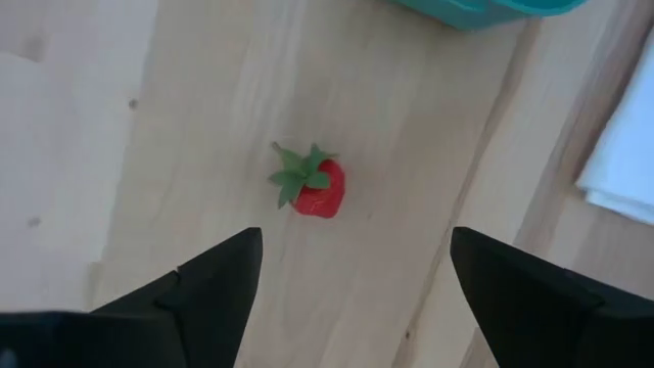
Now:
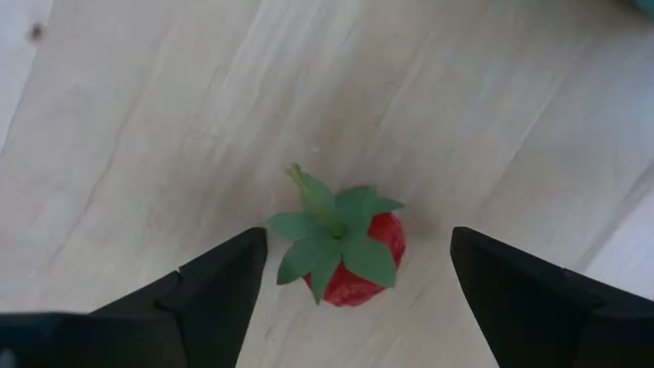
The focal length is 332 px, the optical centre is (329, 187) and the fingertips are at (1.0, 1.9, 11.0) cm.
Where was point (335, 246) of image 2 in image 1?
[302, 181]
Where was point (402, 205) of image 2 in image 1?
[336, 154]
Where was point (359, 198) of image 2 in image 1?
[314, 155]
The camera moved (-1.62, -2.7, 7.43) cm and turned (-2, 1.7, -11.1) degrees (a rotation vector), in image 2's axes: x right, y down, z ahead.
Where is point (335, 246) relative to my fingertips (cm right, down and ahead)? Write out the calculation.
Match in image 1: (302, 181)
Lens distortion: small
Without the rotation = (302, 181) rotated by (2, -1.7, 11.1) degrees = (295, 163)
Disparity in y = 163 − 246 = -83 px
Pixels from centre = 163 − 187 = -24 px
Depth = (focal length × move down − pixels from centre × move ahead) ÷ disparity = (332 × (-2.7) − (-24) × 7.43) ÷ (-83) = (-896.4 − (-178.32)) ÷ (-83) = -718.08 ÷ (-83) = 8.7 cm
Right of the camera = (x − centre x) × depth ÷ focal length = (335 − 329) × 8.7 ÷ 332 = 0.2 cm
Down from the camera = (y − centre y) × depth ÷ focal length = (246 − 187) × 8.7 ÷ 332 = 1.5 cm
From the fingertips = (right, down, depth) − fingertips = (0.2, 1.5, 8.7) − (1.0, 1.9, 11.0) = (-0.8, -0.4, -2.3) cm
Is that point where the fingertips would close? maybe
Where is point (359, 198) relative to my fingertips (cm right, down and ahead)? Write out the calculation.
Match in image 1: (314, 155)
Lens distortion: small
Without the rotation = (314, 155) rotated by (2, -1.7, 11.1) degrees = (312, 140)
Disparity in y = 140 − 198 = -58 px
Pixels from centre = 140 − 187 = -47 px
Depth = (focal length × move down − pixels from centre × move ahead) ÷ disparity = (332 × (-2.7) − (-47) × 7.43) ÷ (-58) = (-896.4 − (-349.21)) ÷ (-58) = -547.19 ÷ (-58) = 9.4 cm
Right of the camera = (x − centre x) × depth ÷ focal length = (359 − 329) × 9.4 ÷ 332 = 0.8 cm
Down from the camera = (y − centre y) × depth ÷ focal length = (198 − 187) × 9.4 ÷ 332 = 0.3 cm
From the fingertips = (right, down, depth) − fingertips = (0.8, 0.3, 9.4) − (1.0, 1.9, 11.0) = (-0.2, -1.6, -1.6) cm
Is that point where the fingertips would close? no
